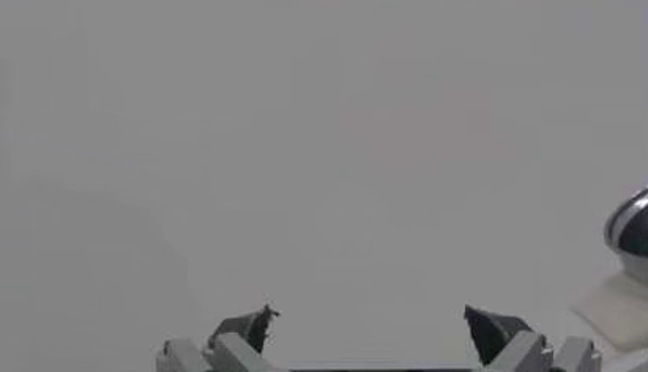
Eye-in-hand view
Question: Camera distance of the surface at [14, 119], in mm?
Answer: Estimated at 618 mm.

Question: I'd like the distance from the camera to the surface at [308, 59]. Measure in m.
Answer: I'd estimate 0.593 m.

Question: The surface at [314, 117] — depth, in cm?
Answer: Around 59.5 cm.

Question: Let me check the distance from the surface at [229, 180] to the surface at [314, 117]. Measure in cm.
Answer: roughly 12.2 cm

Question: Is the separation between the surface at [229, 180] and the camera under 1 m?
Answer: yes

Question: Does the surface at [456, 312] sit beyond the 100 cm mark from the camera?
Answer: no

